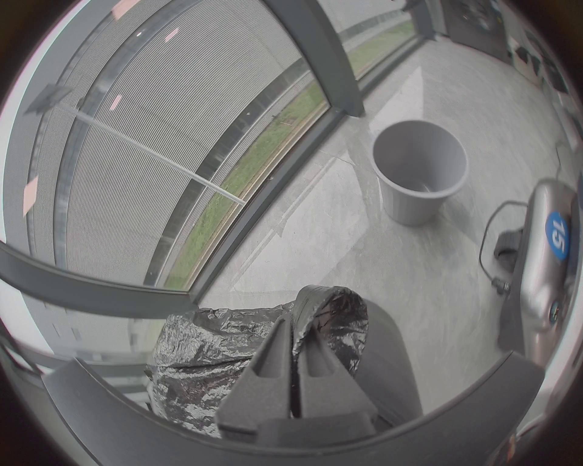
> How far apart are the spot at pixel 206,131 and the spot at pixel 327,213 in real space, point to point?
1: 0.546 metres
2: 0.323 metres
1
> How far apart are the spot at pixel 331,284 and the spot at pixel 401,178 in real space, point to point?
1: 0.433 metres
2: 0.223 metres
1
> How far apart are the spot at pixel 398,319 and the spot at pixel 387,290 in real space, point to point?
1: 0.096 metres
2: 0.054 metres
1
